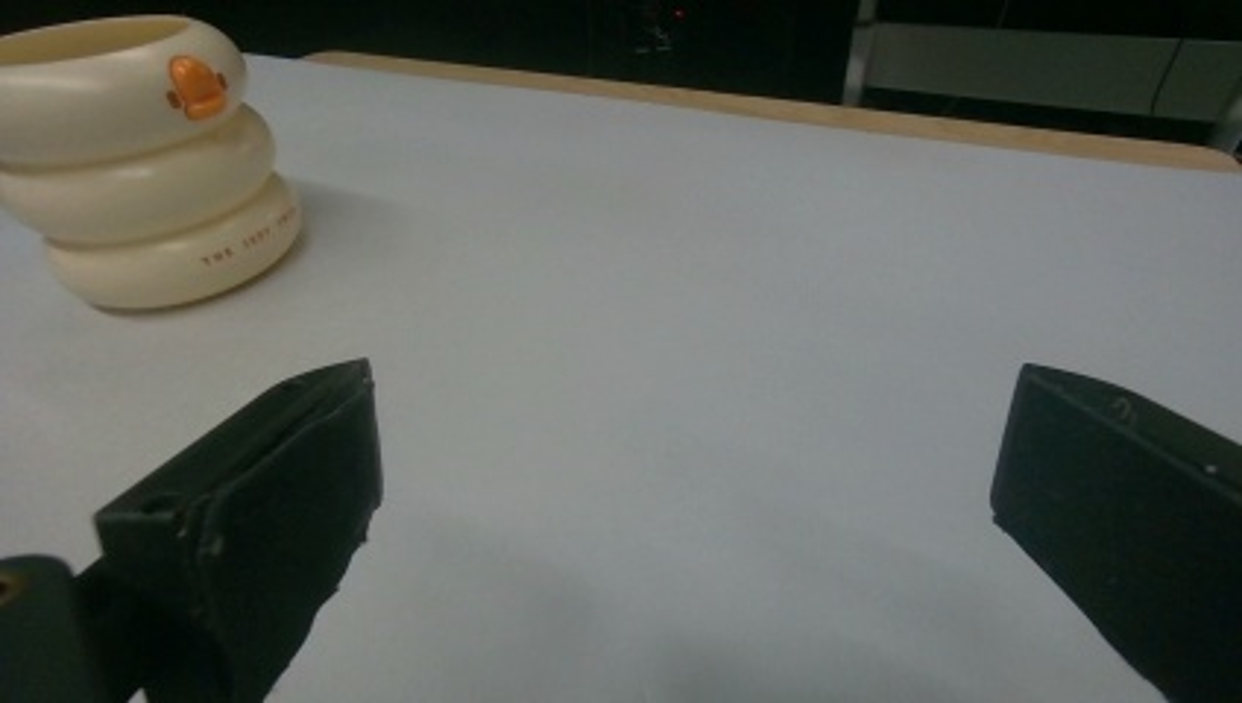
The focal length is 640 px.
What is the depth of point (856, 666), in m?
0.146
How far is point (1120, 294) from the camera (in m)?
0.249
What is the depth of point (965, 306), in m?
0.249
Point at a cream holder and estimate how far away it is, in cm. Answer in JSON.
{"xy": [118, 200], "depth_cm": 23.7}
